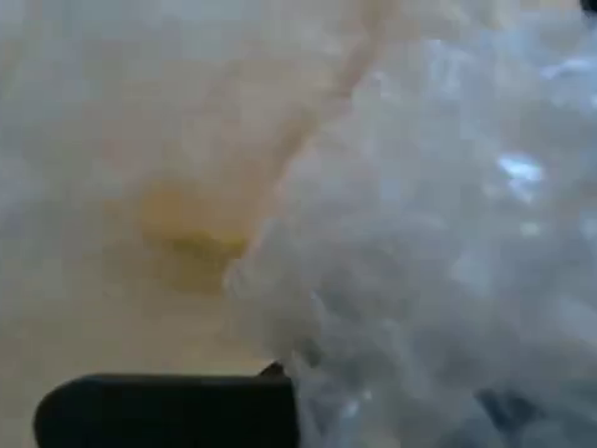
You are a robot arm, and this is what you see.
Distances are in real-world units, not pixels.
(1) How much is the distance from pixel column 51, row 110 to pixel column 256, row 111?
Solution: They're about 0.086 m apart.
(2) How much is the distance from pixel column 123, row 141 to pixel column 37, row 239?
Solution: They're about 0.050 m apart.
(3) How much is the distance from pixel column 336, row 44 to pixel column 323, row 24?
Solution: They're about 0.015 m apart.
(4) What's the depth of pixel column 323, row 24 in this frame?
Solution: Around 0.210 m.
